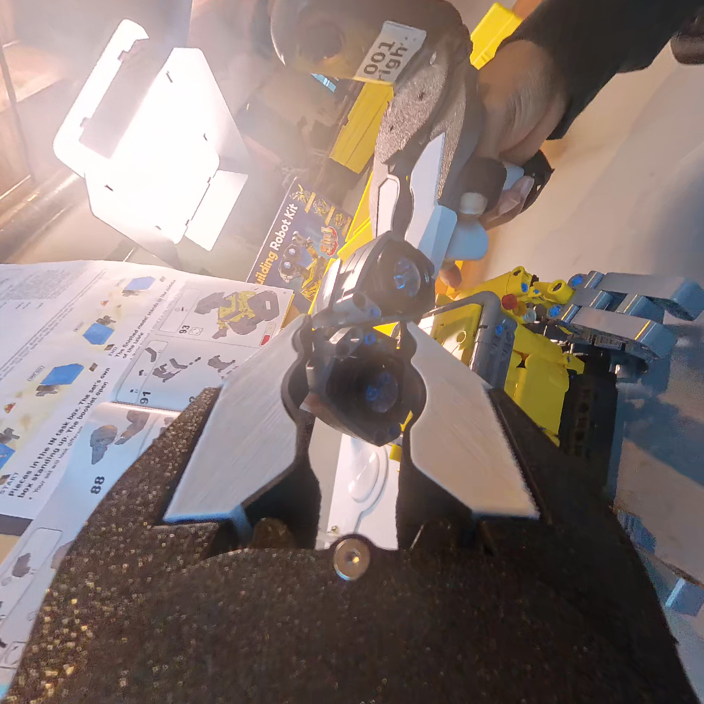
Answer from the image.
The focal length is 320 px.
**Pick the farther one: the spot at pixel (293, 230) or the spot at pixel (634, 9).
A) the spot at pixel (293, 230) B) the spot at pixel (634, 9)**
A

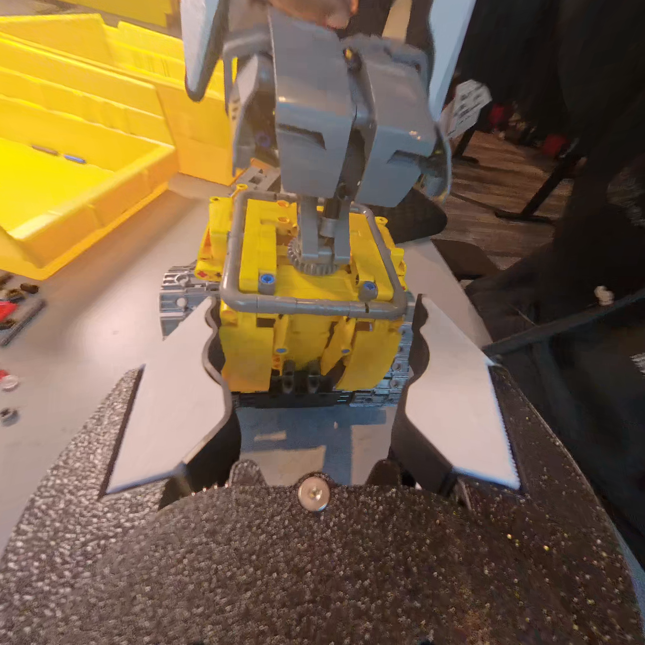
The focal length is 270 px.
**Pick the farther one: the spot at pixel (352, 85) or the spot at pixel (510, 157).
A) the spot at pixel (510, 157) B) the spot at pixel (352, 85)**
A

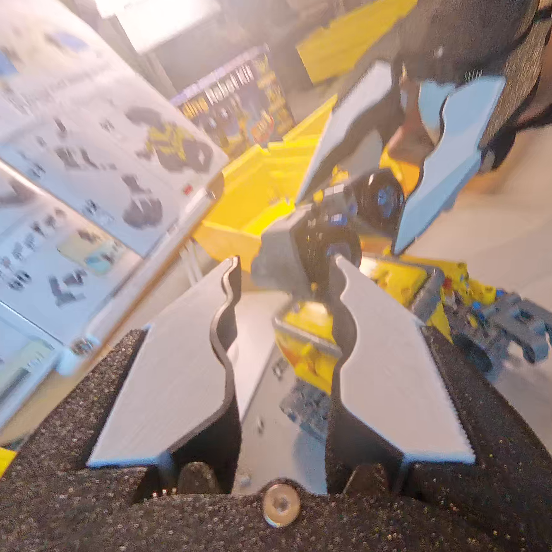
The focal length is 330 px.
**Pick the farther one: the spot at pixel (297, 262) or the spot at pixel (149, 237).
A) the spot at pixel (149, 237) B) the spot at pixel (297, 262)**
A

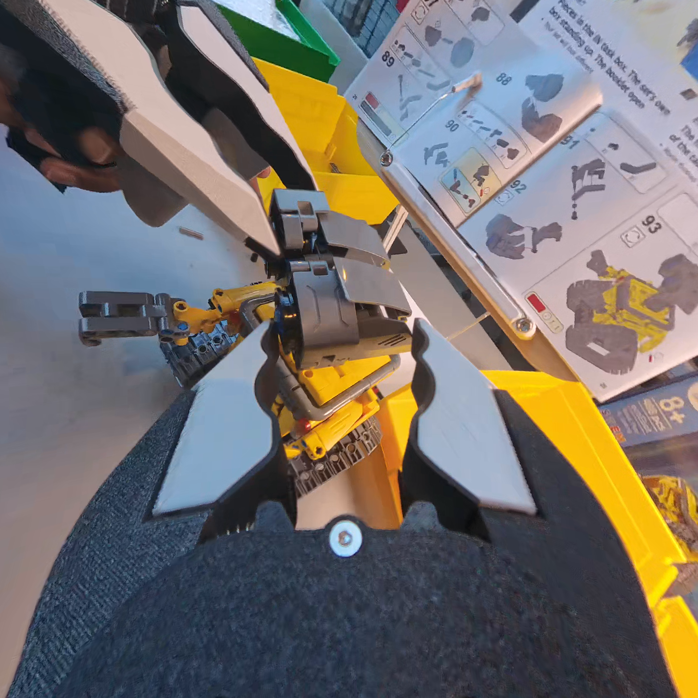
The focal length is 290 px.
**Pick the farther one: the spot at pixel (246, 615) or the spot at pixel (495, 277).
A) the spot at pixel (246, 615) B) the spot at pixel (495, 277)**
B

